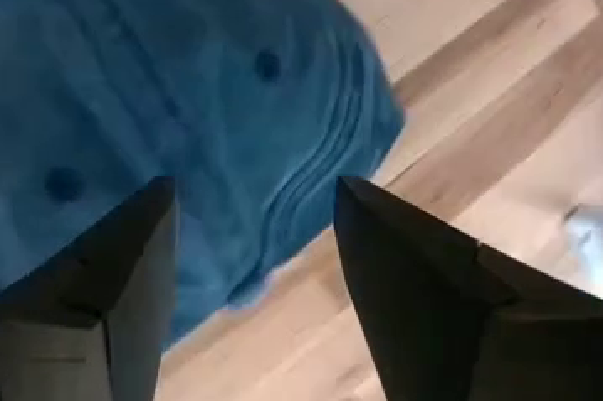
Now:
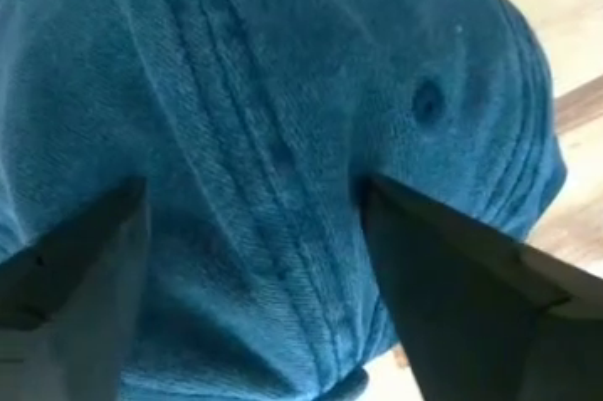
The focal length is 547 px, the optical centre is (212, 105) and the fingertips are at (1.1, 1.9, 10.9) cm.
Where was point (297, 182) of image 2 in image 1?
[184, 126]
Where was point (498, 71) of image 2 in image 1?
[317, 44]
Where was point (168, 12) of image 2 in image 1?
[81, 36]
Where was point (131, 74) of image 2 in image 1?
[58, 84]
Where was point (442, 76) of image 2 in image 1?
[277, 46]
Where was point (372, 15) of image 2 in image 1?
[222, 15]
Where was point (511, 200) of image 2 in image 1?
[346, 128]
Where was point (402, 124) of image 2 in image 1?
[251, 80]
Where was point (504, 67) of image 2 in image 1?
[323, 36]
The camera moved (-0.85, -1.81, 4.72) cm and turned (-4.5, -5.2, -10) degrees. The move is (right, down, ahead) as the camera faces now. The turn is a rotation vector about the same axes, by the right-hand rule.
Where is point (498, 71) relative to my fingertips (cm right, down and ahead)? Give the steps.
Same point in image 1: (317, 44)
Lens distortion: small
With the camera's turn undone = (317, 44) rotated by (4.5, 5.2, 10) degrees = (384, 23)
Shift in x = 384 - 498 = -114 px
Pixels from centre = 384 - 212 = 172 px
Depth = (focal length × move right - pixels from centre × move ahead) / shift = (547 × (-0.85) - 172 × 4.72) / (-114) = (-464.95 - 811.84) / (-114) = -1276.79 / (-114) = 11.2 cm
Right of the camera = (x - centre x) × depth / focal length = (498 - 212) × 11.2 / 547 = 5.9 cm
Down from the camera = (y - centre y) × depth / focal length = (71 - 105) × 11.2 / 547 = -0.7 cm
Offset = (right, down, depth) - fingertips = (5.9, -0.7, 11.2) - (1.1, 1.9, 10.9) = (4.8, -2.6, 0.3) cm
Between the fingers? no
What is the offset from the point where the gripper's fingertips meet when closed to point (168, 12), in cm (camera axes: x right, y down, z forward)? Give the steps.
Same point in image 1: (81, 36)
Lens distortion: small
With the camera's turn undone = (81, 36) rotated by (4.5, 5.2, 10) degrees = (148, -24)
Shift in y = -24 - 12 = -36 px
Pixels from centre = -24 - 105 = -129 px
Depth = (focal length × move down - pixels from centre × move ahead) / shift = (547 × (-1.81) - (-129) × 4.72) / (-36) = (-990.07 - (-608.88)) / (-36) = -381.19 / (-36) = 10.6 cm
Right of the camera = (x - centre x) × depth / focal length = (168 - 212) × 10.6 / 547 = -0.9 cm
Down from the camera = (y - centre y) × depth / focal length = (12 - 105) × 10.6 / 547 = -1.8 cm
Offset = (right, down, depth) - fingertips = (-0.9, -1.8, 10.6) - (1.1, 1.9, 10.9) = (-2.0, -3.7, -0.3) cm
Between the fingers? no
